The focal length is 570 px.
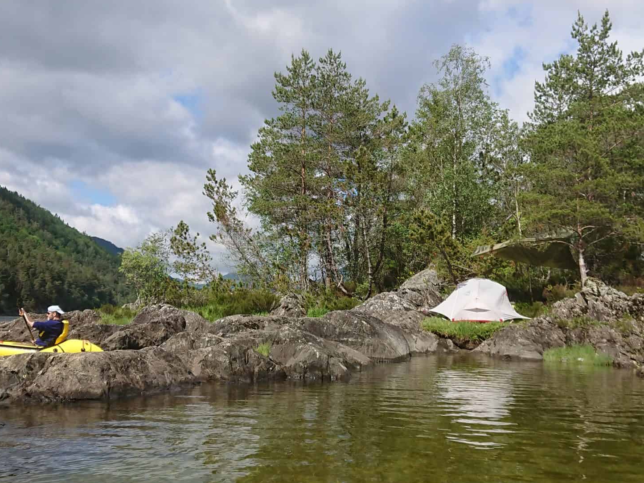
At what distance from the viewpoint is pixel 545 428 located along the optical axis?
9.03 m

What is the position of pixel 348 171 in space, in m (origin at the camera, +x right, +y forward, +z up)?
(1.63, 34.69, 4.18)

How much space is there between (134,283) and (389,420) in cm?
5898

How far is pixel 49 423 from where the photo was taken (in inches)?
363

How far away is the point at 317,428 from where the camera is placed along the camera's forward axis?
887cm

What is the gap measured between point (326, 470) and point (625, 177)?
95.5 feet

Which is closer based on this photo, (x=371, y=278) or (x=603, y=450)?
(x=603, y=450)

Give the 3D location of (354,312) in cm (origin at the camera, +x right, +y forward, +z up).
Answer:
(145, 2485, -313)

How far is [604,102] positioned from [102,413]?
35.9m

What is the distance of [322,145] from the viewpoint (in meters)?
38.2

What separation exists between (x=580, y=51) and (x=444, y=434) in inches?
1485

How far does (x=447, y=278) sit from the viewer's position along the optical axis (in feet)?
111

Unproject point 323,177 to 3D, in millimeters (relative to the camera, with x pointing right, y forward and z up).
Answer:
(125, 36664, 4080)

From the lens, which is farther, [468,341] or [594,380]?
[468,341]

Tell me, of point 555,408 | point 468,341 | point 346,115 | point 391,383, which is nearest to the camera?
point 555,408

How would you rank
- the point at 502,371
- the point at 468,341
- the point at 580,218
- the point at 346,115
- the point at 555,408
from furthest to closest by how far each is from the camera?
the point at 346,115 > the point at 580,218 > the point at 468,341 > the point at 502,371 > the point at 555,408

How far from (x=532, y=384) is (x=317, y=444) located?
8.73 m

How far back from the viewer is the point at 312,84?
37.9 m

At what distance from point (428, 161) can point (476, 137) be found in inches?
208

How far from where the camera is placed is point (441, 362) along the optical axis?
20.6 meters

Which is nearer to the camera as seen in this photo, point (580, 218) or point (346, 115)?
point (580, 218)

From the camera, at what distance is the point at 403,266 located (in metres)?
41.5

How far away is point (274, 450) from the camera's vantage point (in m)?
7.44
